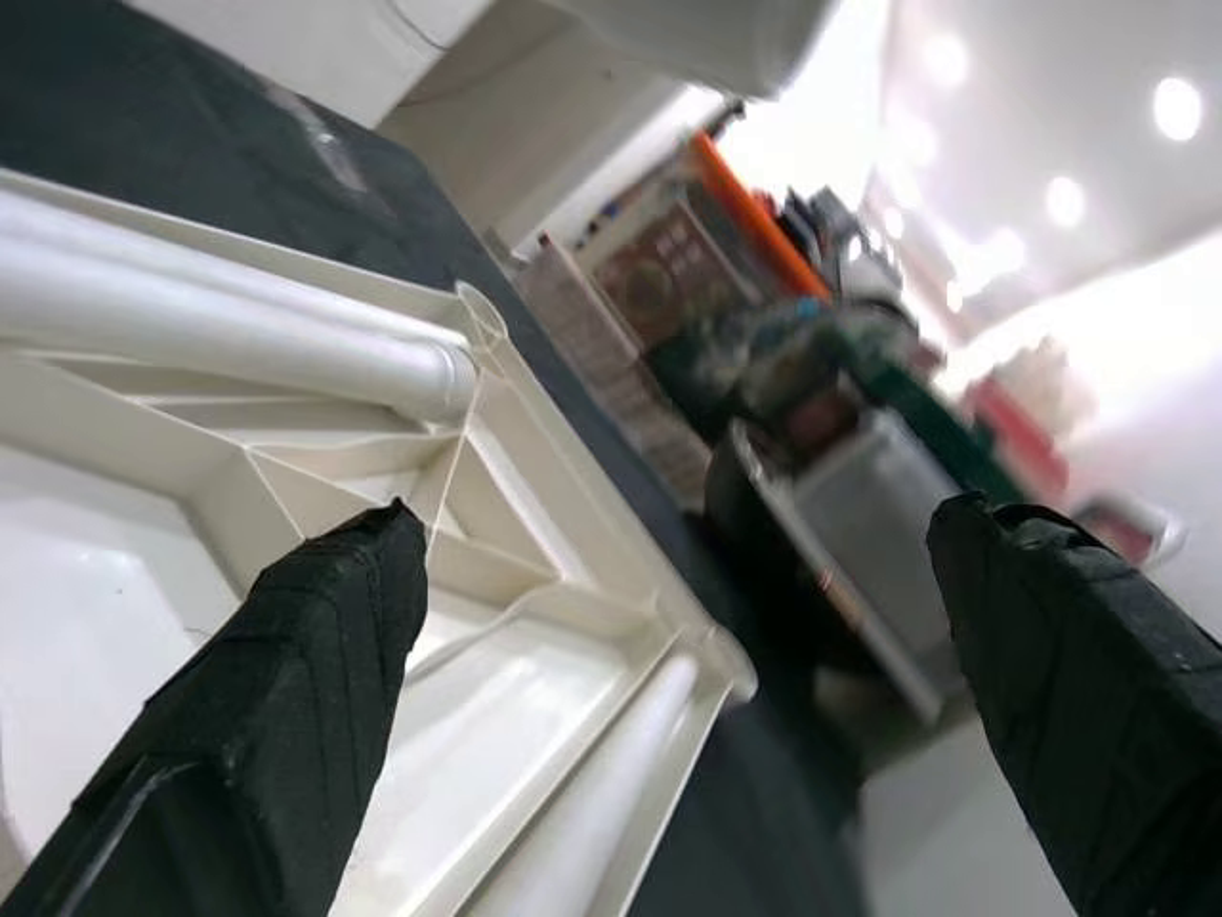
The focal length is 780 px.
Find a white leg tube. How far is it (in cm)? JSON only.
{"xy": [104, 304], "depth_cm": 24.1}
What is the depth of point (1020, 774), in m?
0.08
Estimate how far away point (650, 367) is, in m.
1.15
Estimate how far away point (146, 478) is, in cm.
25.2
